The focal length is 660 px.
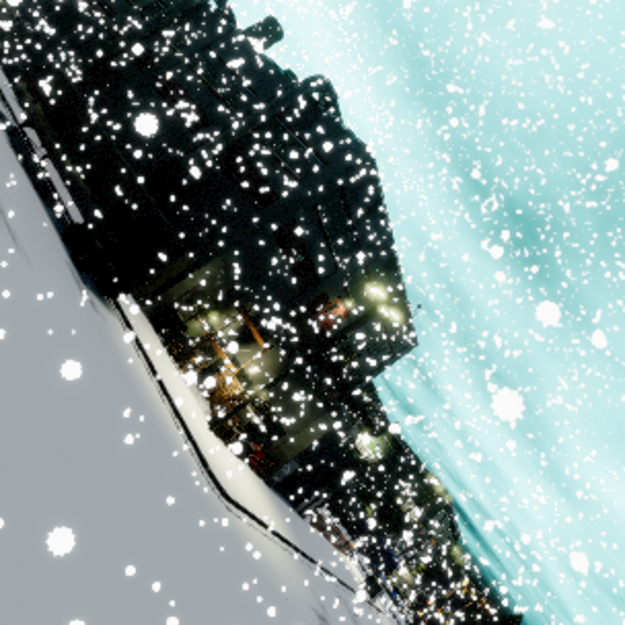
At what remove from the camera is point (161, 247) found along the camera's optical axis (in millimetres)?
25786

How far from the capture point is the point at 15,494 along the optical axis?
32.4ft

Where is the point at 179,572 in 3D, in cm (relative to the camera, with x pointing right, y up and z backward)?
(-283, -535, -1479)

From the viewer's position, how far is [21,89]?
1299 inches

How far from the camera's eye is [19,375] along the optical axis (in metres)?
12.9

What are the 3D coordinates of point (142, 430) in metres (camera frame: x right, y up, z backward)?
(-4.90, -3.23, -19.54)

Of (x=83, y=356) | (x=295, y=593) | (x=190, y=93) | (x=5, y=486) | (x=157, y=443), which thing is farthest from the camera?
(x=190, y=93)

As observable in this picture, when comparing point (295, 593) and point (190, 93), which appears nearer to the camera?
point (295, 593)

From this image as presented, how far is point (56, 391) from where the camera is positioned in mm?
14399

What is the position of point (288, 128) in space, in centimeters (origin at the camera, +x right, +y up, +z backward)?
(-145, 1104, -3768)

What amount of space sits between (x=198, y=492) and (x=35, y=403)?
9.52 metres

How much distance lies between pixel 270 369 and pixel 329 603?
500 inches

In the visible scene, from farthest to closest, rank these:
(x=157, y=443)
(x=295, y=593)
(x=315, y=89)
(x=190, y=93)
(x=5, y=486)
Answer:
(x=190, y=93) > (x=315, y=89) > (x=295, y=593) > (x=157, y=443) > (x=5, y=486)

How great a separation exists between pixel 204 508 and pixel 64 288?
8.24m

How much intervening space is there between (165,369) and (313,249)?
1325cm

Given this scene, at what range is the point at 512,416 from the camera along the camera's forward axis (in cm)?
378

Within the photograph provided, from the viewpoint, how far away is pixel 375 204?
3920cm

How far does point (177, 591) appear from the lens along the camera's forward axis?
13.9m

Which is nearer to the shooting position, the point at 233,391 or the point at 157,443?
the point at 157,443

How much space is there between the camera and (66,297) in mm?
21070

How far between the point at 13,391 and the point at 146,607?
439cm

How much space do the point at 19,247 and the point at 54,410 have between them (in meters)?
7.67

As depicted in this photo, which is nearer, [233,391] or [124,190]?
[124,190]
